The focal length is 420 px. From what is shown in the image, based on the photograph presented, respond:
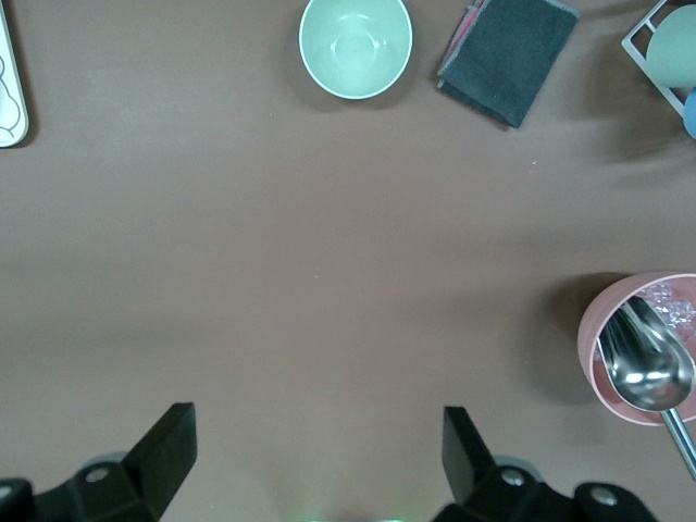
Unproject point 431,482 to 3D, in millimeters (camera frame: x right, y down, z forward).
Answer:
(123, 335, 638)

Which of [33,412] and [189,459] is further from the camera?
[33,412]

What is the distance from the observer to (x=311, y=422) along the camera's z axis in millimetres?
614

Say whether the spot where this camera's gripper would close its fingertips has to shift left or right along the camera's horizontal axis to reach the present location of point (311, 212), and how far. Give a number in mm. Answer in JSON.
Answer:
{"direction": "left", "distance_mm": 39}

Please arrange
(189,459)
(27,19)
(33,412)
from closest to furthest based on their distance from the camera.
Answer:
(189,459) < (27,19) < (33,412)

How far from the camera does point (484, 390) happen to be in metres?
0.601

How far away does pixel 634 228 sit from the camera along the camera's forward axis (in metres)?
0.546

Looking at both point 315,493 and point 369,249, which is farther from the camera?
point 315,493

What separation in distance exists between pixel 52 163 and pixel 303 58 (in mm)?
347

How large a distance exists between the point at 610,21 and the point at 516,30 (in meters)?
0.117

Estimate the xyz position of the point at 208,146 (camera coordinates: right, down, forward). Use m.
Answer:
(-0.177, -0.145, 0.521)

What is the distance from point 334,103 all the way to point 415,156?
0.118 metres

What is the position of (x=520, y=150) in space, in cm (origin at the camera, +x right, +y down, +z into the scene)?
(21.2, -14.0, 52.3)

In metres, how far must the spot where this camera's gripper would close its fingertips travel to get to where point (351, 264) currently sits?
0.398

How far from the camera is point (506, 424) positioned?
61.4cm

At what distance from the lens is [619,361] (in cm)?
52.8

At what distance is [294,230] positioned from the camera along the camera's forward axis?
547 millimetres

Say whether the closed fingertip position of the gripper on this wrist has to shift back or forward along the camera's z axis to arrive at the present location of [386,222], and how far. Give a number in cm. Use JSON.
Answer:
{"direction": "forward", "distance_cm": 38.1}

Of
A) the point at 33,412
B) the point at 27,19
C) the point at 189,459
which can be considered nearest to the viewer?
the point at 189,459

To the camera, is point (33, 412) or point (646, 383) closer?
point (646, 383)

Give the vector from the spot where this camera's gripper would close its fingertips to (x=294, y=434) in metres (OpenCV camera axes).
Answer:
(-0.073, 0.194, 0.455)

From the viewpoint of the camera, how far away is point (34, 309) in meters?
0.573

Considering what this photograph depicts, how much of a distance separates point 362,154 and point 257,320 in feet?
0.859

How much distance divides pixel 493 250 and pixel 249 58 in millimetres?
387

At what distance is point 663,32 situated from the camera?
435mm

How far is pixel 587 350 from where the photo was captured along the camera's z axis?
1.651 ft

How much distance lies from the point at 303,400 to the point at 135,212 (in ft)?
1.128
